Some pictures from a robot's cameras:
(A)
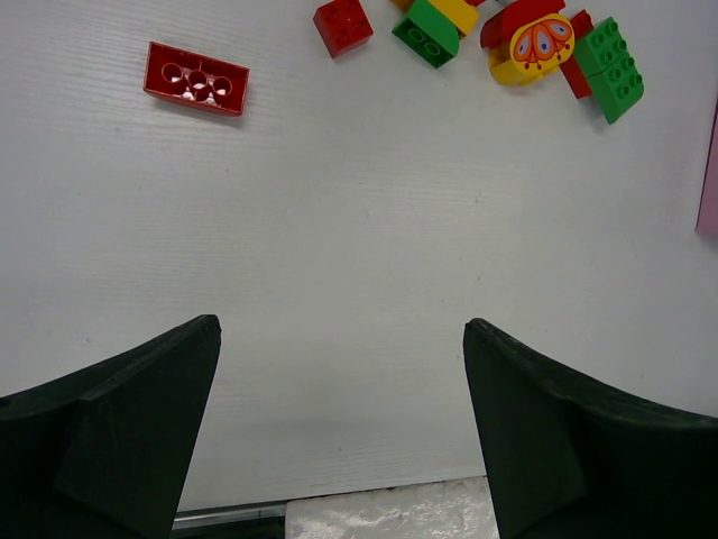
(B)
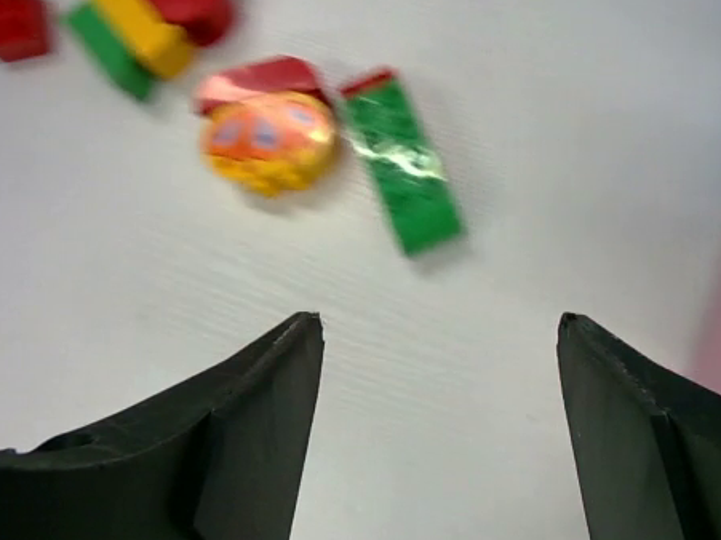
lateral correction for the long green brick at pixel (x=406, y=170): left
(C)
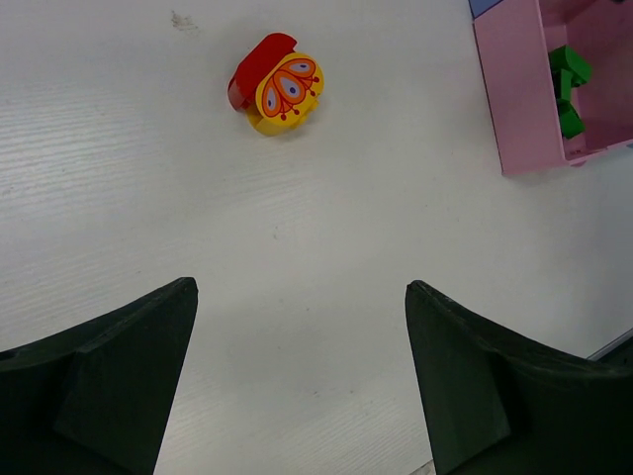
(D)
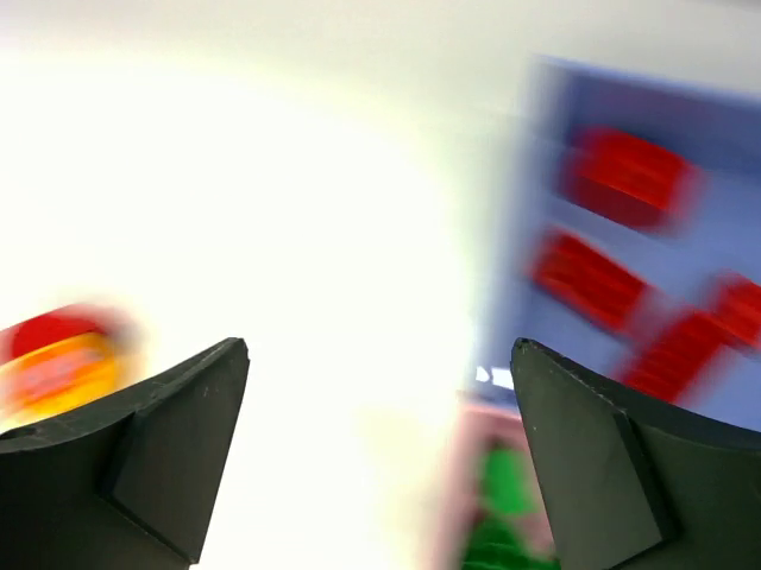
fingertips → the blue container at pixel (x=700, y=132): 8.6 inches
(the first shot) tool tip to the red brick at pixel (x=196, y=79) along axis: 8.2 inches
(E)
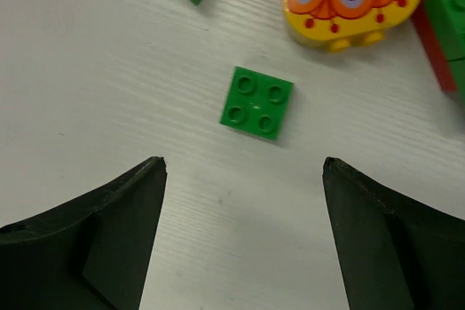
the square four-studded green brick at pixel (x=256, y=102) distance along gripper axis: 1.6 inches
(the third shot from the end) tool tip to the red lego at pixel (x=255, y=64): 7.7 inches
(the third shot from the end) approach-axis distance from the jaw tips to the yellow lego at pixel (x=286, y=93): 7.3 inches
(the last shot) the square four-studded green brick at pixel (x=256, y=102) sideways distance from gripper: right by 0.3 inches
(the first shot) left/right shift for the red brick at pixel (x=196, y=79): left by 4.0 inches
